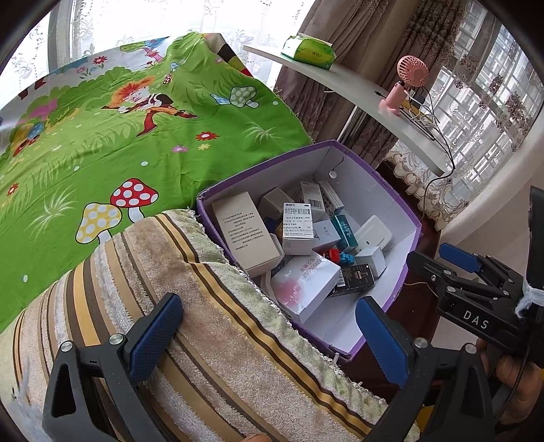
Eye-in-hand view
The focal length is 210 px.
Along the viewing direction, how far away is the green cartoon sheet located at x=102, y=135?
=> around 24.6 cm
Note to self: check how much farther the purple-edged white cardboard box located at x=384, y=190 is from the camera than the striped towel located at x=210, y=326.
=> around 25.4 cm
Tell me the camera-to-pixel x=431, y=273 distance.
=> around 13.1 cm
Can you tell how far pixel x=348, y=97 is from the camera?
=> around 36.5 cm
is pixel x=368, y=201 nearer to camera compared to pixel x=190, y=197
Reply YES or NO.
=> NO
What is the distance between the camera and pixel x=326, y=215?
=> around 40.4 cm
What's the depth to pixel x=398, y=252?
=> around 32.7 cm
